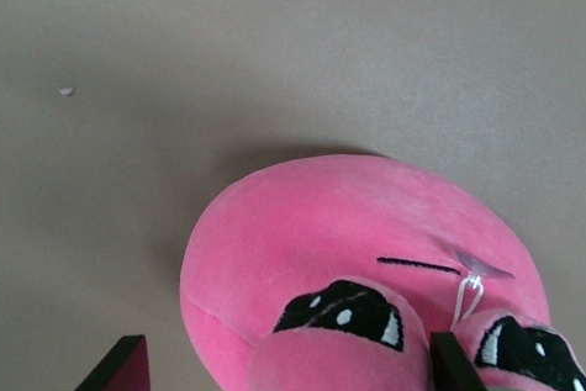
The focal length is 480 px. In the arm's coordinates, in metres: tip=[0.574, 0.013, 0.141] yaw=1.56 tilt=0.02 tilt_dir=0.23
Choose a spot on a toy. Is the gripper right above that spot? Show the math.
Toy: pixel (327, 264)
Where the gripper would land: (289, 342)
Gap right in the picture ≈ 0.014 m
Gap up in the picture ≈ 0.020 m
Picture right, in the arm's axes = (cos(yaw), sin(yaw)) = (cos(1.56), sin(1.56)) = (0.011, 1.000)
Picture up, in the arm's axes = (-sin(yaw), cos(yaw)) = (-1.000, 0.011)
Move = gap right × picture right + gap up × picture up = 0.014 × (0.011, 1.000) + 0.020 × (-1.000, 0.011) = (-0.020, 0.014) m
Goal = tip + move = (0.574, 0.013) + (-0.020, 0.014) = (0.554, 0.027) m
Length of the move = √((-0.020)² + 0.014²) = 0.024 m
Lined up (within 0.02 m)? 0.024 ≥ 0.02, so no
